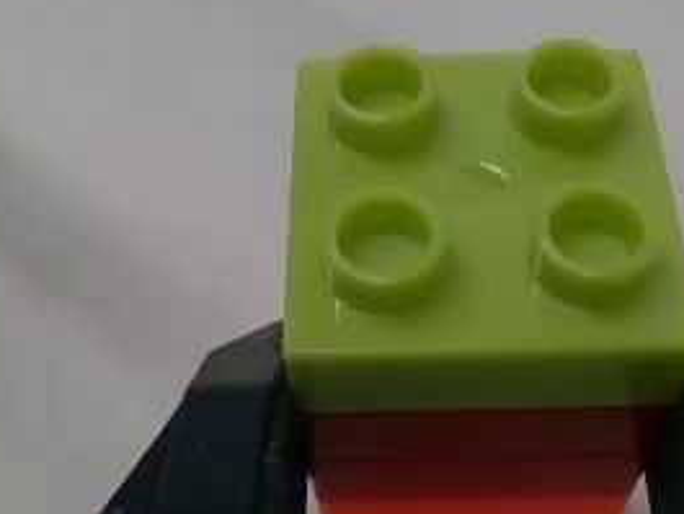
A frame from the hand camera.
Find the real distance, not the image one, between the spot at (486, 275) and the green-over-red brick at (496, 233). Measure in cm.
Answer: 0.4 cm
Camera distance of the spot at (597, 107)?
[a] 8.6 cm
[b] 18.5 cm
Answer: a
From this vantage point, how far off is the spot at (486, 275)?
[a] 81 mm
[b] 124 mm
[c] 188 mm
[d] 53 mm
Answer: a
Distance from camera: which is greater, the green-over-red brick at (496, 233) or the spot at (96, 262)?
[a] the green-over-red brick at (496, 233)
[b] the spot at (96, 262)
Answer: b
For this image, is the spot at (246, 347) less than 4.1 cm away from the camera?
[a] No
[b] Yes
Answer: a
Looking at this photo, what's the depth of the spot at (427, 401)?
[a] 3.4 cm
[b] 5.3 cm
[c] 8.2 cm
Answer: c
